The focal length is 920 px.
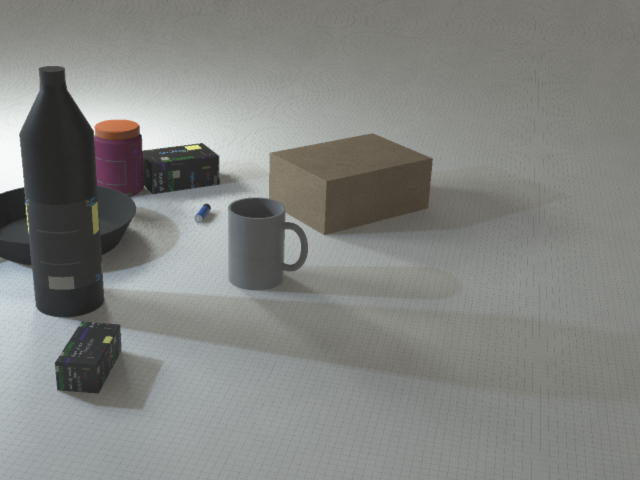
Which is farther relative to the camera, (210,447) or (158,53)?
(158,53)

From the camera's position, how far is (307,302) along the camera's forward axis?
4.051 ft

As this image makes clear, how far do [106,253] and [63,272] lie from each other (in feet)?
0.676

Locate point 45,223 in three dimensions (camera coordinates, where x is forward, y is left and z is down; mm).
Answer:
(1119, 335, -20)

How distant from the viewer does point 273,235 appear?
4.056 feet

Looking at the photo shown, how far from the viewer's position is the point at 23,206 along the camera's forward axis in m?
1.449

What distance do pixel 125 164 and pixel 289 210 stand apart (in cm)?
28.5

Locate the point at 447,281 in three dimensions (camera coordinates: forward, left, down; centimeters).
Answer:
(131.0, -18.2, 5.9)

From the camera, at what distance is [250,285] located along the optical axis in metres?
1.258

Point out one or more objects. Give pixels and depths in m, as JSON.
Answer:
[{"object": "box", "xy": [180, 168], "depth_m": 1.578}]

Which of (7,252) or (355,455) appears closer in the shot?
(355,455)

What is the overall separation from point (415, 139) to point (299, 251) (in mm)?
625

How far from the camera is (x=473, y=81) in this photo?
94.30 inches

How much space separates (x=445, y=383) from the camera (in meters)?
1.065

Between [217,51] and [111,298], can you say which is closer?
[111,298]

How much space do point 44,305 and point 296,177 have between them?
0.472 metres

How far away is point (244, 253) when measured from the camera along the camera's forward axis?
1.240 meters

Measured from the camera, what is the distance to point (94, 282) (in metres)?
1.176
